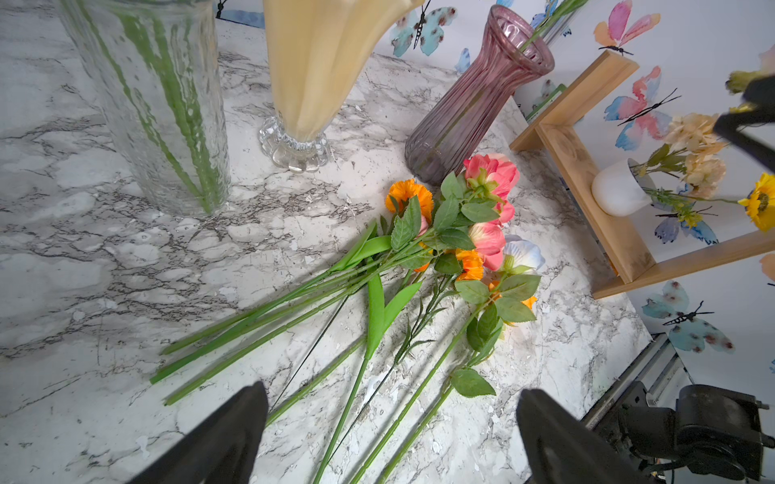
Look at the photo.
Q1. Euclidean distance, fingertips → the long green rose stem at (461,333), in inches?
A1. 11.5 inches, roughly.

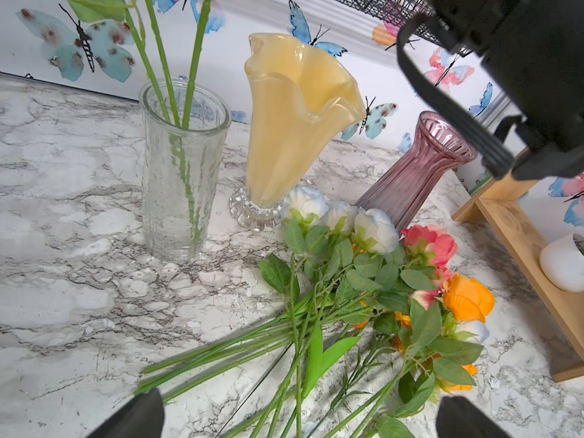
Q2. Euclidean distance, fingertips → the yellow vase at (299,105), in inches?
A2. 10.5 inches, roughly.

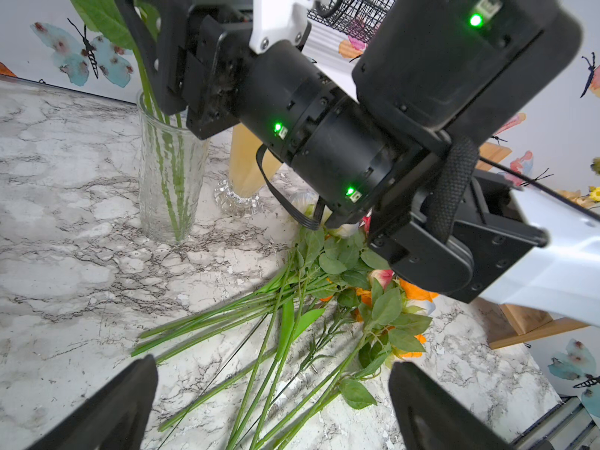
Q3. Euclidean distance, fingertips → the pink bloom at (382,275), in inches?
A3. 14.7 inches, roughly.

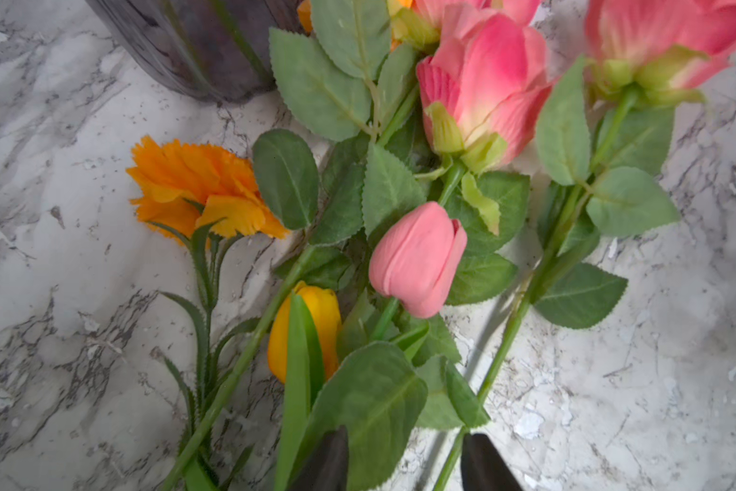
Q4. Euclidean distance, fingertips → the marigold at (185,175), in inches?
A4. 5.5 inches, roughly.

